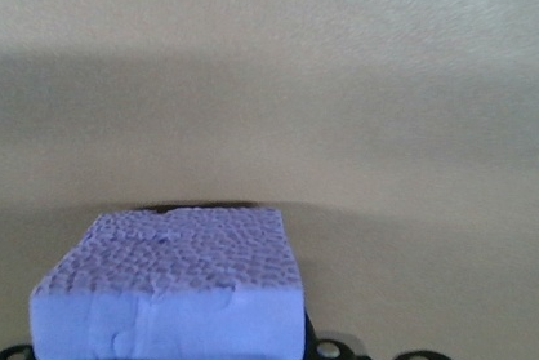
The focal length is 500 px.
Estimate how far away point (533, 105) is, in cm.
16.4
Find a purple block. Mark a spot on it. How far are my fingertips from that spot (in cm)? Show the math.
Where the fingertips would meet: at (189, 301), depth ≈ 16.4 cm
Purple block: at (186, 285), depth ≈ 10.2 cm
Forward = object depth − fingertip depth = 10.2 − 16.4 = -6.2 cm
Right of the fingertips ≈ 0.3 cm
Down from the fingertips ≈ -2.6 cm
Straight-line distance = √(forward² + right² + down²) = √((-6.2)² + 0.3² + (-2.6)²) = 6.7 cm
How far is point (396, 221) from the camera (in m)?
0.172
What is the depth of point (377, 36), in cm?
16.3
